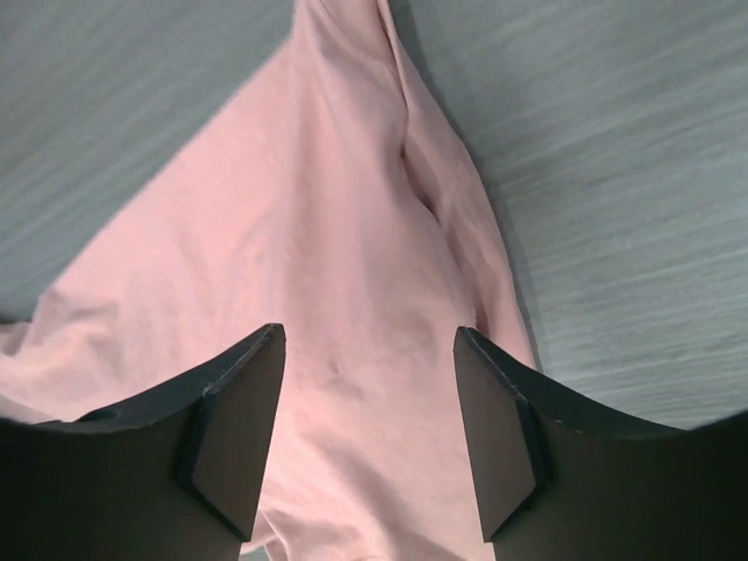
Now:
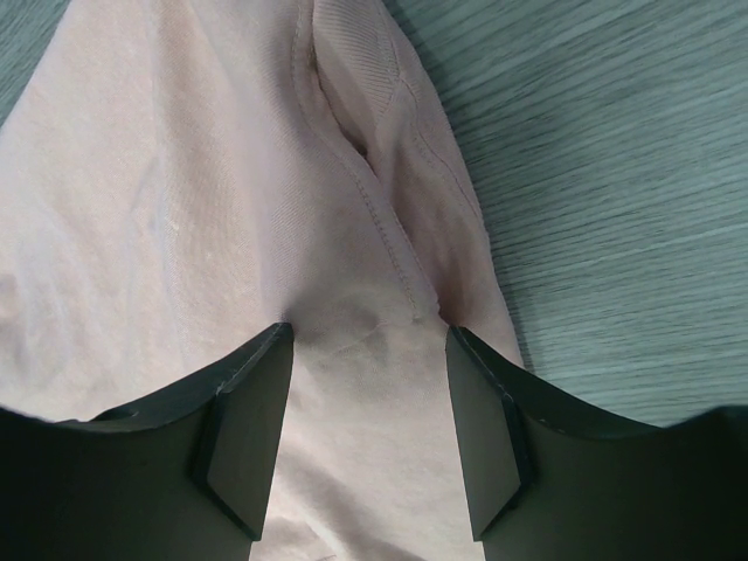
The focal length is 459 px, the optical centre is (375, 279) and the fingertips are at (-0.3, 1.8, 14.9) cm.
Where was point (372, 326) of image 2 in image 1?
[427, 331]
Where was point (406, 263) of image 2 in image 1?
[455, 287]
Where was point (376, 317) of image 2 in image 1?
[431, 324]
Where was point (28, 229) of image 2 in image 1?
[145, 262]
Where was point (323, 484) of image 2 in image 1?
[369, 478]
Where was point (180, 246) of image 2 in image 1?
[288, 271]
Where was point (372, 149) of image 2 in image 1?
[436, 206]
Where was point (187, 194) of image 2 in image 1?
[299, 234]
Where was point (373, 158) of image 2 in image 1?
[437, 212]
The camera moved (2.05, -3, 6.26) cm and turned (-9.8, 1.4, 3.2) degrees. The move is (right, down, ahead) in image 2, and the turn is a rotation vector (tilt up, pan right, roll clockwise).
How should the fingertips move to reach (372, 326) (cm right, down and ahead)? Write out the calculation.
Match in image 1: (427, 331)
Lens distortion: small
Without the rotation = (427, 331) rotated by (9.8, -1.4, -3.2) degrees = (416, 250)
Shift in y = 250 - 326 = -76 px
Pixels from centre = 250 - 279 = -29 px
Depth = (focal length * move down - pixels from centre * move ahead) / shift = (459 * (-3) - (-29) * 6.26) / (-76) = (-1377 - (-181.54)) / (-76) = -1195.46 / (-76) = 15.7 cm
Right of the camera = (x - centre x) * depth / focal length = (372 - 375) * 15.7 / 459 = -0.1 cm
Down from the camera = (y - centre y) * depth / focal length = (326 - 279) * 15.7 / 459 = 1.6 cm
Offset = (right, down, depth) - fingertips = (-0.1, 1.6, 15.7) - (-0.3, 1.8, 14.9) = (0.2, -0.2, 0.8) cm
Between the fingers? maybe
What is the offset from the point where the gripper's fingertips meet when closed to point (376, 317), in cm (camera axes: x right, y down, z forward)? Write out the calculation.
Match in image 1: (431, 324)
Lens distortion: small
Without the rotation = (431, 324) rotated by (9.8, -1.4, -3.2) degrees = (420, 242)
Shift in y = 242 - 317 = -75 px
Pixels from centre = 242 - 279 = -37 px
Depth = (focal length * move down - pixels from centre * move ahead) / shift = (459 * (-3) - (-37) * 6.26) / (-75) = (-1377 - (-231.62)) / (-75) = -1145.38 / (-75) = 15.3 cm
Right of the camera = (x - centre x) * depth / focal length = (376 - 375) * 15.3 / 459 = 0.0 cm
Down from the camera = (y - centre y) * depth / focal length = (317 - 279) * 15.3 / 459 = 1.3 cm
Offset = (right, down, depth) - fingertips = (0.0, 1.3, 15.3) - (-0.3, 1.8, 14.9) = (0.3, -0.5, 0.4) cm
Between the fingers? maybe
